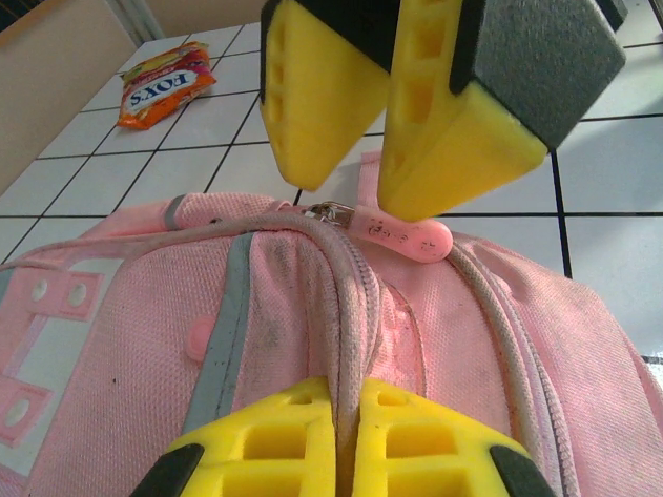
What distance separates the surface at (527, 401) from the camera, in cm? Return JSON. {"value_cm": 9.4}
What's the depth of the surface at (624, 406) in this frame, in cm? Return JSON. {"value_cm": 10.9}
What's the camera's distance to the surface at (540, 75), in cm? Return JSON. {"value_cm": 8.2}
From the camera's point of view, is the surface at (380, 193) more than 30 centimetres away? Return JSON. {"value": false}
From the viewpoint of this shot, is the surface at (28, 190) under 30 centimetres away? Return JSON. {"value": false}
